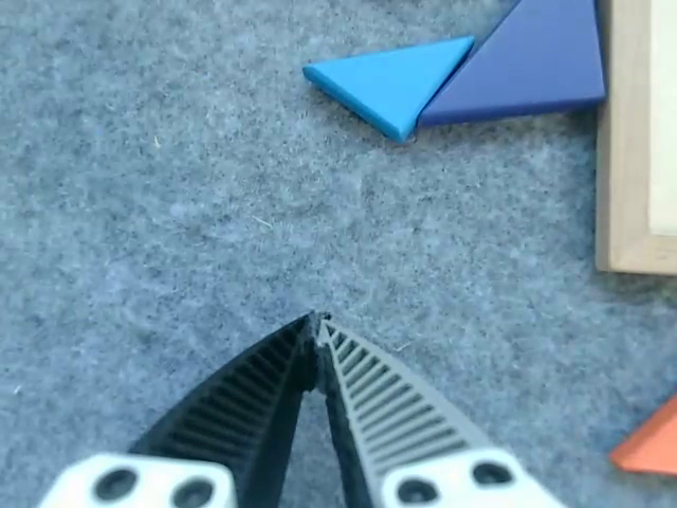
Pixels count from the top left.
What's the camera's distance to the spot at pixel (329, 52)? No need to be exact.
about 14 cm
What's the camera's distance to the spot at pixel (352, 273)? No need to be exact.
about 13 cm
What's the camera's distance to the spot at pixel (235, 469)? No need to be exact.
about 8 cm
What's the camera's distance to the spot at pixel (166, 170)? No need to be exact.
about 14 cm
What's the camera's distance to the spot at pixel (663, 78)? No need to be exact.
about 11 cm
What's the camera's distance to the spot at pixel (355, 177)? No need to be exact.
about 13 cm
